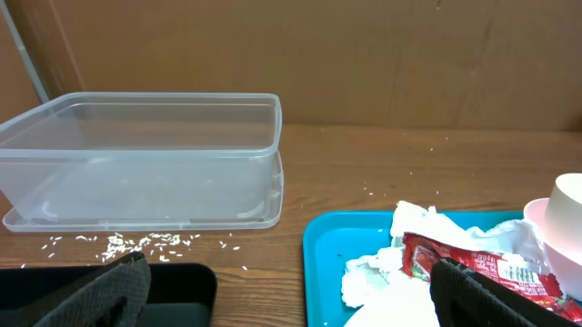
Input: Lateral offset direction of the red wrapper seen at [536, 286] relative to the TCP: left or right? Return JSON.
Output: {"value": "right"}
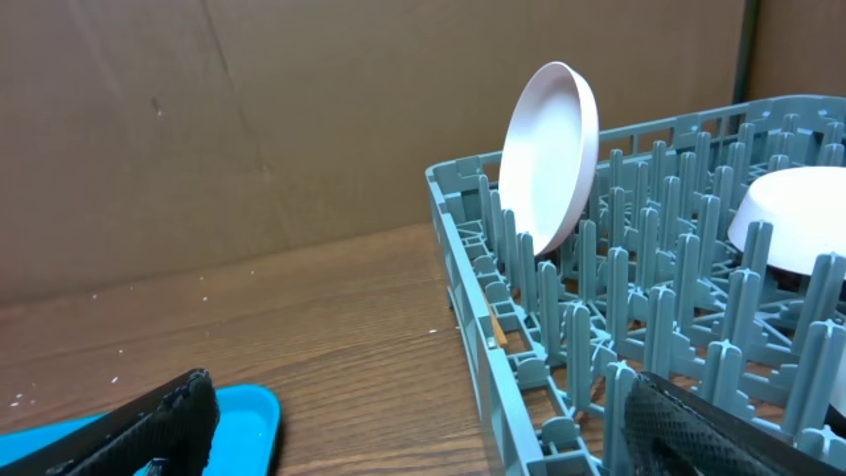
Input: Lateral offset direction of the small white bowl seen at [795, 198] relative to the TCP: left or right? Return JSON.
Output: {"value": "right"}
